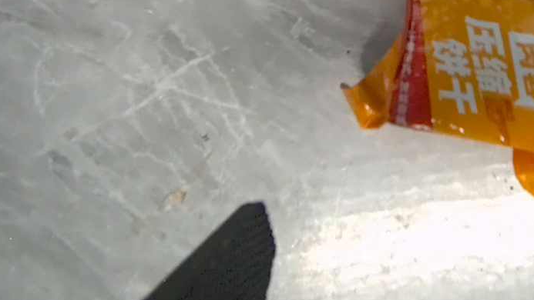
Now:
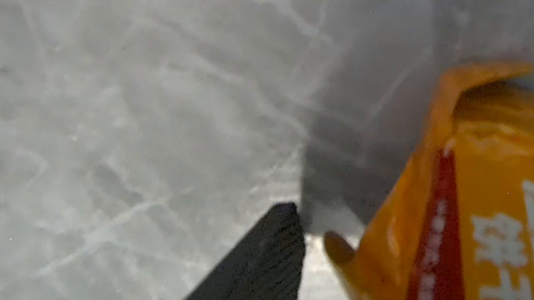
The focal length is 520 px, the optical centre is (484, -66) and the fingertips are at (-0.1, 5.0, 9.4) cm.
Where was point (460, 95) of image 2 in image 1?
out of view
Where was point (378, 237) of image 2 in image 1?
[374, 76]
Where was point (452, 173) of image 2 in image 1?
[417, 11]
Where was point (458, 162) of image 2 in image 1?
[421, 4]
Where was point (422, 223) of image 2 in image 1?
[400, 50]
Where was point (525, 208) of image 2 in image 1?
[467, 35]
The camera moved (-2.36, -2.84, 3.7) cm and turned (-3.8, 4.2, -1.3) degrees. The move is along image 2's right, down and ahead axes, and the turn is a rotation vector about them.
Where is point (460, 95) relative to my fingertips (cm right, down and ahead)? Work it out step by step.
In image 1: out of view, so can't triangulate
Estimated depth ≈ 8.8 cm
Right of the camera ≈ -0.4 cm
Down from the camera ≈ 2.5 cm
From the fingertips = (right, down, depth) - fingertips = (-0.4, 2.5, 8.8) - (-0.1, 5.0, 9.4) = (-0.3, -2.5, -0.6) cm
If I closed now, would that point be between the fingertips? no
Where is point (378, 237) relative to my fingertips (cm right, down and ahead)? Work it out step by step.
In image 1: (374, 76)
Lens distortion: small
With the camera's turn undone = (374, 76) rotated by (3.8, -4.2, 1.3) degrees = (333, 39)
Disparity in y = 39 - 237 = -198 px
Pixels from centre = 39 - (-66) = 105 px
Depth = (focal length * move down - pixels from centre * move ahead) / disparity = (520 * (-2.84) - 105 * 3.7) / (-198) = (-1476.8 - 388.5) / (-198) = -1865.3 / (-198) = 9.4 cm
Right of the camera ≈ -1.9 cm
Down from the camera ≈ 5.2 cm
From the fingertips = (right, down, depth) - fingertips = (-1.9, 5.2, 9.4) - (-0.1, 5.0, 9.4) = (-1.8, 0.2, 0.0) cm
If I closed now, would that point be between the fingertips? yes
